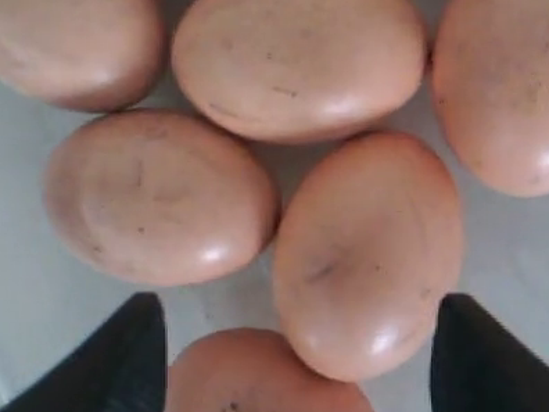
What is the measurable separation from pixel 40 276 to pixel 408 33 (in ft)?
0.435

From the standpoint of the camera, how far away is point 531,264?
181 mm

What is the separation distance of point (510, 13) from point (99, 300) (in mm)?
142

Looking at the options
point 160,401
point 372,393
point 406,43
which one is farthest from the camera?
point 372,393

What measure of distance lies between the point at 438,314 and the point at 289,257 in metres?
0.045

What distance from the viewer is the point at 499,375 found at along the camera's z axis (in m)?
0.090

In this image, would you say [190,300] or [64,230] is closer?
[64,230]

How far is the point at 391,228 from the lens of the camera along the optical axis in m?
0.143

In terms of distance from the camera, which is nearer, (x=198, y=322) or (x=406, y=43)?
(x=406, y=43)

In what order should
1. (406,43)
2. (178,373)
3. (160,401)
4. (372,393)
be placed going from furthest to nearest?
(372,393), (178,373), (406,43), (160,401)

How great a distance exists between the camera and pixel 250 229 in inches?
6.14

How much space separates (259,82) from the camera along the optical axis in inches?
5.59

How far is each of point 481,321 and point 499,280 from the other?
0.084 m

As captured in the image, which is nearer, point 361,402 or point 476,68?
point 476,68

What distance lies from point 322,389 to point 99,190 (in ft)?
0.217

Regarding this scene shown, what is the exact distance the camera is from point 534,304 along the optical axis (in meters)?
0.184

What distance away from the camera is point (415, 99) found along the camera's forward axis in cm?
17.8

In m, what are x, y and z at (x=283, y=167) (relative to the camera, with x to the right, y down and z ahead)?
(0.002, -0.011, 0.185)

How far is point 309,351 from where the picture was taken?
0.150 m

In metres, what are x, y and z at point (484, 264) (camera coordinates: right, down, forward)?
(0.057, 0.016, 0.184)

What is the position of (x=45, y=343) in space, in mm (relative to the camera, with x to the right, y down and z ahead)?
(-69, 41, 216)

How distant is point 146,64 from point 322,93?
44 mm

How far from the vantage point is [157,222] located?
15.1 centimetres
